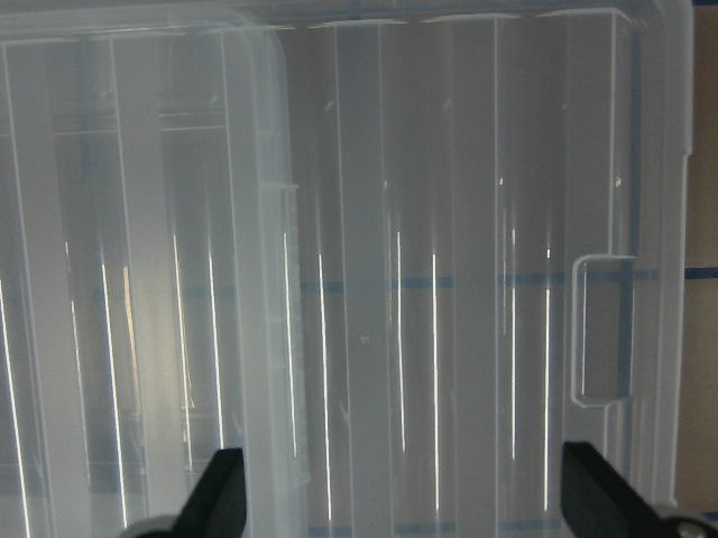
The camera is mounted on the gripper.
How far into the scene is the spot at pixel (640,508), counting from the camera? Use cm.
Somewhere near 11.1 cm.
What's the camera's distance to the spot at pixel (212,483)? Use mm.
Its depth is about 125 mm.
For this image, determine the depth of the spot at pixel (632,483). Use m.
Its depth is about 0.492 m.
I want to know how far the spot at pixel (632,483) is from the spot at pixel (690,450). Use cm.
They're about 6.2 cm apart.
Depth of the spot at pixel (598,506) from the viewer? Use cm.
Estimated at 12.3 cm.
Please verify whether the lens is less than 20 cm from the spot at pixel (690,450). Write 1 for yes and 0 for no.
0
